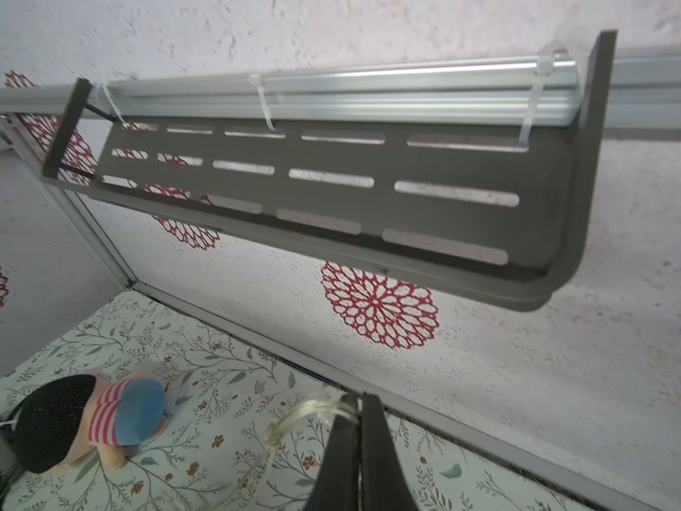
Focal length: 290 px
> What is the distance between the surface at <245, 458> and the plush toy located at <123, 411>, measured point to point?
191 mm
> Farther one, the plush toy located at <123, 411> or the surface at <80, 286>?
the surface at <80, 286>
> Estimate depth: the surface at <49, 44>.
407 mm
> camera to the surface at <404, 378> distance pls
456 mm
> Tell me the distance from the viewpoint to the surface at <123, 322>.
690 mm
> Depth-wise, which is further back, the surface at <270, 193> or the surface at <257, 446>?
the surface at <257, 446>
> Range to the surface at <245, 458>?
429 mm
